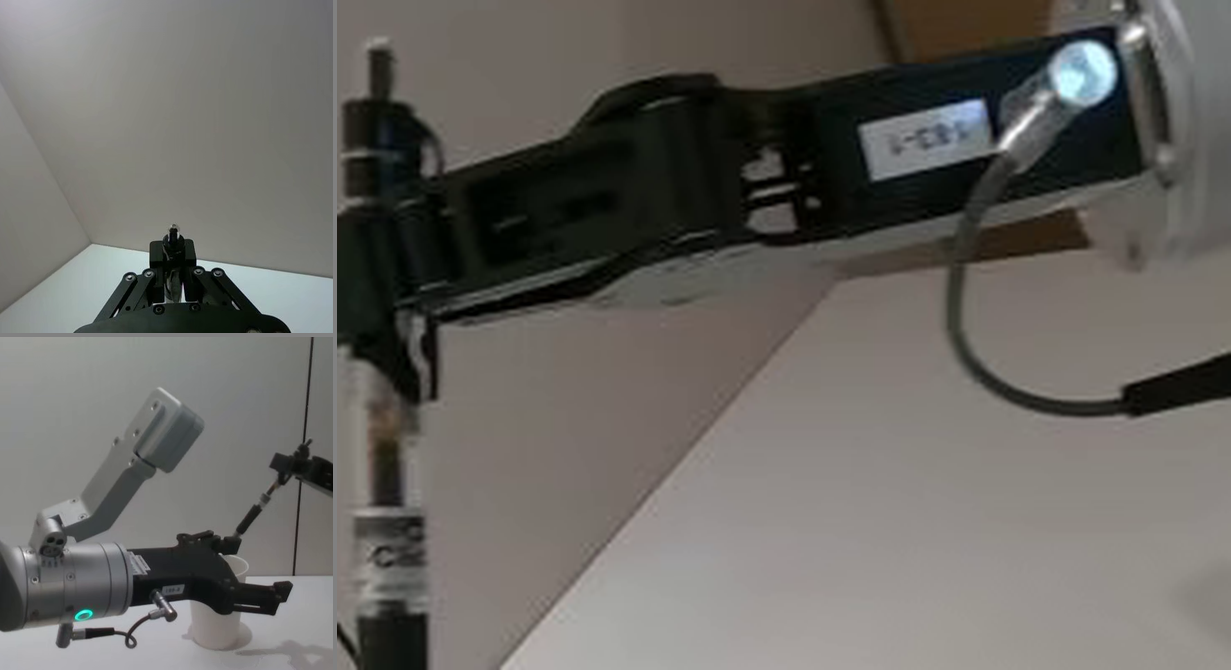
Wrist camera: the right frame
The spot at pixel column 982, row 517 — depth?
1. 596 mm
2. 839 mm
3. 1181 mm
-> 1
Tell me the distance from the viewpoint to the spot at pixel column 892, row 618.
1. 547 mm
2. 847 mm
-> 1
What's the range from the camera to the spot at pixel column 909, row 265?
1. 920 mm
2. 479 mm
-> 1
Going by depth from the camera, is the spot at pixel column 1208, row 185 the nearer one relative to the spot at pixel column 355, row 12?
1. No
2. Yes
-> 2
